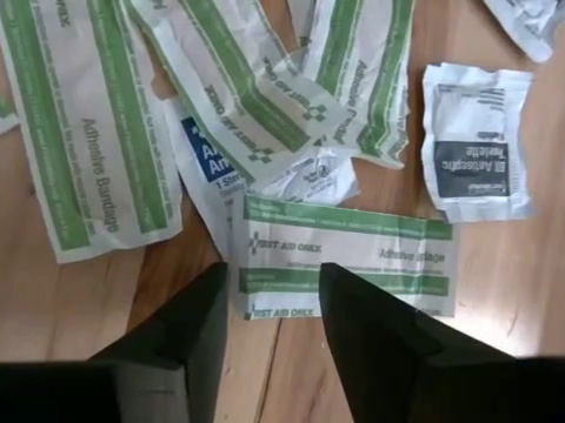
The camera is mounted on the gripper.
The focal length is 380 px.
Facing the same way as the lens, would the green-and-white strip sachet at (77,56) be off to your right or left? left
If you walked around to the far side and faced the camera, would the green-striped strip at (19,25) be on your left or right relative to the green-white strip at (265,210)? right
Is the left half of the image free of the green-striped strip at (19,25)? no
Scanning the picture right to left like Arabic text, which would you reach first, the green-white strip at (265,210) or the green-and-white strip sachet at (77,56)? the green-white strip
